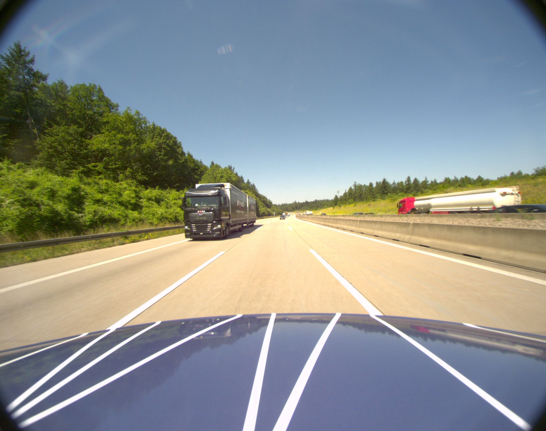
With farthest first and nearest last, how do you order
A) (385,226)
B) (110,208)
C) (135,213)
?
(135,213) > (110,208) > (385,226)

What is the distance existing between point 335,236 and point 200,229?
9.46m

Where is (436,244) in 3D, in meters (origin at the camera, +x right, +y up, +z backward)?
(6.46, -1.06, -7.63)

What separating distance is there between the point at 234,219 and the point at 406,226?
448 inches

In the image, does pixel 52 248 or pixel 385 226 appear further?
pixel 385 226

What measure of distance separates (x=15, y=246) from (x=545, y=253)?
17.2 m

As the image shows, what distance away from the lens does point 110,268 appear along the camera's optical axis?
651 cm

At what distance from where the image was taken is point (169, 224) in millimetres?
22848

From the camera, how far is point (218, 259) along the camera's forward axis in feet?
25.1

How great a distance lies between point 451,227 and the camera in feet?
27.9

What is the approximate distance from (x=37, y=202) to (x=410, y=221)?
21934mm

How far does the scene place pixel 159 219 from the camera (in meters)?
21.5

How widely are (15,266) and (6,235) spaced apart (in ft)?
14.6

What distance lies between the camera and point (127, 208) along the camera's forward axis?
19.7 meters

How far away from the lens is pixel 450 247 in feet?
23.0

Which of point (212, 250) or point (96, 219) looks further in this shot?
point (96, 219)

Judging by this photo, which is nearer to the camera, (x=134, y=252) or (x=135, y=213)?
(x=134, y=252)

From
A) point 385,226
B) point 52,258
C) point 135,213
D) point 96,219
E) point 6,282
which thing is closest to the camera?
point 6,282

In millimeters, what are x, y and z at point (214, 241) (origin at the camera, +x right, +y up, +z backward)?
(-3979, -1585, -12799)

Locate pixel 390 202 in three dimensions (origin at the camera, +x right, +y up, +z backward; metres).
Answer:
(36.66, 4.66, -60.64)

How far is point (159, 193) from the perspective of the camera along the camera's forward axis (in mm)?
27122

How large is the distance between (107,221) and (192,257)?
12.1 metres

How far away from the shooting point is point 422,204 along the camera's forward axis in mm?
26773
